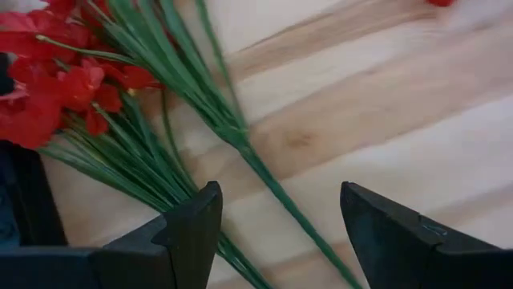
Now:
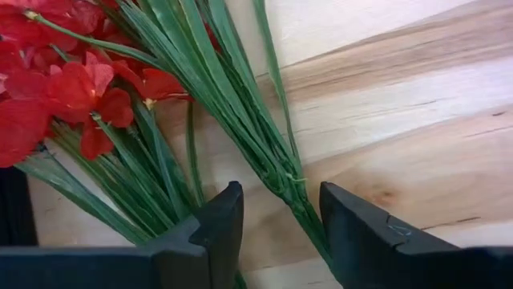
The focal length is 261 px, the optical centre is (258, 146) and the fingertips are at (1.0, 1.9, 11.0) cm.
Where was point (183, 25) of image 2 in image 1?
[149, 33]
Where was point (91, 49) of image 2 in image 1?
[85, 57]
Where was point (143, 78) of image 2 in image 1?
[125, 74]
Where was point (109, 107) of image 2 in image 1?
[103, 97]
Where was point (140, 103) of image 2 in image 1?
[127, 94]
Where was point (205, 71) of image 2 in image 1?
[168, 63]
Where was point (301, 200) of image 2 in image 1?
[246, 145]
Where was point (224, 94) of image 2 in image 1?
[184, 77]
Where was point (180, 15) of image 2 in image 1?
[146, 27]
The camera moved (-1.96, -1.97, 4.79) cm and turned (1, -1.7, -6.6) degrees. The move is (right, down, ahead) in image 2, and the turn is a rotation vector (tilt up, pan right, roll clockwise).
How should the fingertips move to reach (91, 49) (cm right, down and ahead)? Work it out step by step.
Match in image 1: (85, 57)
Lens distortion: small
Corrected for the turn = (85, 57) rotated by (-1, 1.7, 6.6) degrees = (108, 45)
Parallax in x = 108 − 91 = 17 px
Pixels from centre = 108 − 258 = -150 px
Depth = (focal length × move right − pixels from centre × move ahead) ÷ parallax = (261 × (-1.96) − (-150) × 4.79) ÷ 17 = (-511.56 − (-718.5)) ÷ 17 = 206.94 ÷ 17 = 12.2 cm
Right of the camera ≈ -8.0 cm
Down from the camera ≈ -4.6 cm
From the fingertips = (right, down, depth) − fingertips = (-8.0, -4.6, 12.2) − (1.0, 1.9, 11.0) = (-9.0, -6.5, 1.2) cm
If I closed now, would that point be between the fingertips? no
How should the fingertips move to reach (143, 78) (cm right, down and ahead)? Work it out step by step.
Match in image 1: (125, 74)
Lens distortion: small
Corrected for the turn = (125, 74) rotated by (-1, 1.7, 6.6) degrees = (144, 66)
Parallax in y = 66 − 78 = -12 px
Pixels from centre = 66 − 146 = -80 px
Depth = (focal length × move down − pixels from centre × move ahead) ÷ parallax = (261 × (-1.97) − (-80) × 4.79) ÷ (-12) = (-514.17 − (-383.2)) ÷ (-12) = -130.97 ÷ (-12) = 10.9 cm
Right of the camera = (x − centre x) × depth ÷ focal length = (143 − 258) × 10.9 ÷ 261 = -4.8 cm
Down from the camera = (y − centre y) × depth ÷ focal length = (78 − 146) × 10.9 ÷ 261 = -2.8 cm
From the fingertips = (right, down, depth) − fingertips = (-4.8, -2.8, 10.9) − (1.0, 1.9, 11.0) = (-5.8, -4.7, -0.1) cm
If I closed now, would that point be between the fingertips? no
